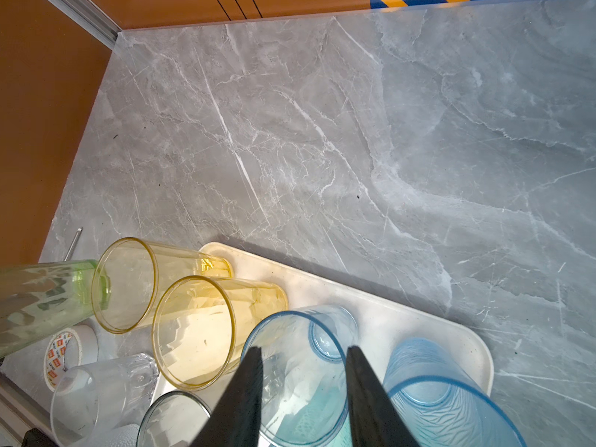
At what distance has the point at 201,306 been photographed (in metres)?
0.241

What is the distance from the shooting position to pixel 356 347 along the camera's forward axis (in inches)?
3.62

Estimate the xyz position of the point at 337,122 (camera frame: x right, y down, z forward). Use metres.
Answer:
(0.057, -0.135, 0.352)

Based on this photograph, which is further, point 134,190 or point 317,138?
point 134,190

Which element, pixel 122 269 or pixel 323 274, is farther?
pixel 323 274

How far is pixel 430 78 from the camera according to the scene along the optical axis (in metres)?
0.316

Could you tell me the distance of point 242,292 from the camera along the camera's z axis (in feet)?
0.754

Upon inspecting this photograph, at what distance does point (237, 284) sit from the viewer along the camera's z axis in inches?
9.36

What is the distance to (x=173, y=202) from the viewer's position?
43.6cm

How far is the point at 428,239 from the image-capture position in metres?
0.288

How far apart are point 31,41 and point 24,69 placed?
0.056 meters

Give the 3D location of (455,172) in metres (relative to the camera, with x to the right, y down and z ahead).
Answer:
(0.187, -0.057, 0.288)

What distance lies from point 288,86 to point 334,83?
0.073 metres

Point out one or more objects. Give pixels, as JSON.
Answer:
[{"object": "pale blue glass", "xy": [299, 371]}]

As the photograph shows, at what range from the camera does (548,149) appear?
10.20 inches

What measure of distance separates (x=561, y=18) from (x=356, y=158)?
0.901ft

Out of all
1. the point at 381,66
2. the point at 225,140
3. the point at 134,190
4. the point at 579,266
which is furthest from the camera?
the point at 134,190

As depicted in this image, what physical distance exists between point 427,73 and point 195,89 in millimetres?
389
